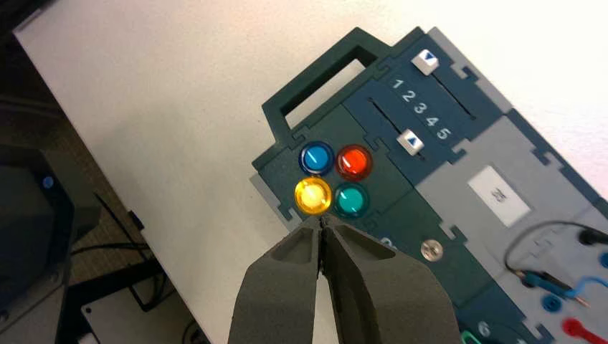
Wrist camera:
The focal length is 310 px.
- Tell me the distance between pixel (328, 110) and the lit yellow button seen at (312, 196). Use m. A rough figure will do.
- 0.08m
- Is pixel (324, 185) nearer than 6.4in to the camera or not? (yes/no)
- no
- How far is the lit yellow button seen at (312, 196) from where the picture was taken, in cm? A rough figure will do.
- 27cm
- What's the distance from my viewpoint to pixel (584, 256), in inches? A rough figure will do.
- 10in
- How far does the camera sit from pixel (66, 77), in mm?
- 421mm
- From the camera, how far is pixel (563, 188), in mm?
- 253mm
